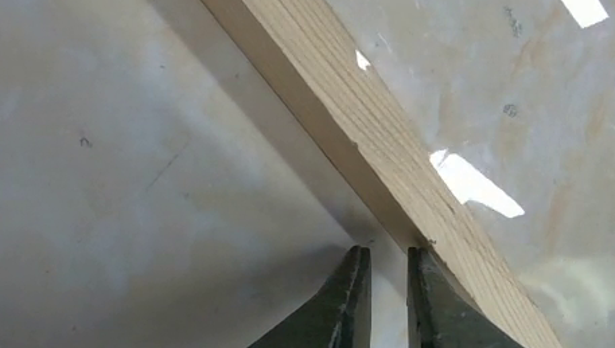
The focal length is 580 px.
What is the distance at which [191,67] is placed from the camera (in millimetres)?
129

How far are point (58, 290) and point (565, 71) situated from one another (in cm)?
15.4

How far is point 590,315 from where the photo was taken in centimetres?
20.0

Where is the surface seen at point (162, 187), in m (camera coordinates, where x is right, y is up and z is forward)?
(-0.030, -0.003, 0.129)

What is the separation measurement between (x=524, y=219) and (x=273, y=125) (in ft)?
0.297

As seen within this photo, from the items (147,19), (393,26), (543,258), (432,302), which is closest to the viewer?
(432,302)

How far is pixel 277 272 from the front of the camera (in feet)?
0.471

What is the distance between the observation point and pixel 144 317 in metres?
0.131

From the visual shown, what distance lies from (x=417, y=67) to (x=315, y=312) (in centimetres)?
7.9

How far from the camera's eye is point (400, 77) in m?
0.151

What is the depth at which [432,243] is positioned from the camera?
13.8 centimetres

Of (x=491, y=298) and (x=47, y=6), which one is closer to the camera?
(x=47, y=6)

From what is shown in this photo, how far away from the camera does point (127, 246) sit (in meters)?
0.128

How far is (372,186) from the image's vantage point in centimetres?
13.8

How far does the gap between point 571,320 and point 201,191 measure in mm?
141

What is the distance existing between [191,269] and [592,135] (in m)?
0.138

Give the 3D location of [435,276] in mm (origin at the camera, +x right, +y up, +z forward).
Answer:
(27, -22, 121)

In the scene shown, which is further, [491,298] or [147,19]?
[491,298]

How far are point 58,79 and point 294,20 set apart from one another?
0.046 m

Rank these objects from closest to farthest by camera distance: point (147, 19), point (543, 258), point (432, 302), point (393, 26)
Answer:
point (432, 302), point (147, 19), point (393, 26), point (543, 258)

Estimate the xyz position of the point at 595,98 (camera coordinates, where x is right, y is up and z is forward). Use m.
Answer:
(0.097, 0.026, 0.186)

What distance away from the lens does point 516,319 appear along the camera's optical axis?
15.5cm
